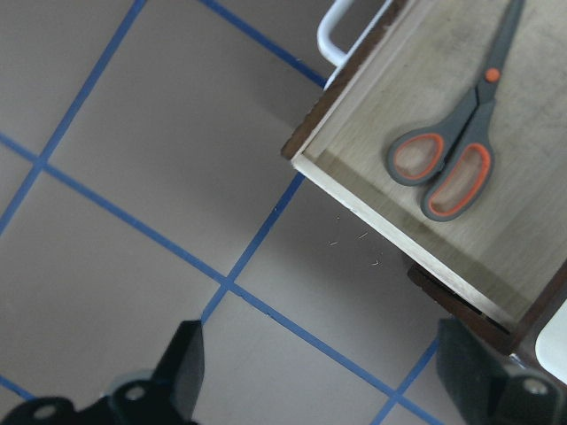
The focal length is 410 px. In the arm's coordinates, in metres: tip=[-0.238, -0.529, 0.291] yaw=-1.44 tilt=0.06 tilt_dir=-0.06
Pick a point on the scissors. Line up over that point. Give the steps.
Scissors: pixel (454, 148)
Where the gripper would land: (294, 252)
Offset right in the picture ~ 0.128 m
Offset up in the picture ~ 0.101 m
Picture right, in the arm's axes = (cos(yaw), sin(yaw)) = (cos(-1.44), sin(-1.44)) = (0.130, -0.991)
Picture up, in the arm's axes = (-sin(yaw), cos(yaw)) = (0.991, 0.130)
Move = offset right * picture right + offset up * picture up = 0.128 * (0.130, -0.991) + 0.101 * (0.991, 0.130) = (0.117, -0.114) m
Goal = tip + move = (-0.238, -0.529) + (0.117, -0.114) = (-0.121, -0.643) m
Length of the move = sqrt(0.117**2 + (-0.114)**2) = 0.163 m
Lined up already (within 0.02 m)? 0.163 >= 0.02, so no
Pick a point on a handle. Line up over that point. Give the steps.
Handle: pixel (462, 181)
Where the gripper would land: (294, 252)
Offset right in the picture ~ 0.136 m
Offset up in the picture ~ 0.074 m
Picture right, in the arm's axes = (cos(yaw), sin(yaw)) = (cos(-1.44), sin(-1.44)) = (0.130, -0.991)
Picture up, in the arm's axes = (-sin(yaw), cos(yaw)) = (0.991, 0.130)
Move = offset right * picture right + offset up * picture up = 0.136 * (0.130, -0.991) + 0.074 * (0.991, 0.130) = (0.091, -0.125) m
Goal = tip + move = (-0.238, -0.529) + (0.091, -0.125) = (-0.147, -0.654) m
Length of the move = sqrt(0.091**2 + (-0.125)**2) = 0.155 m
Lined up already (within 0.02 m)? 0.155 >= 0.02, so no
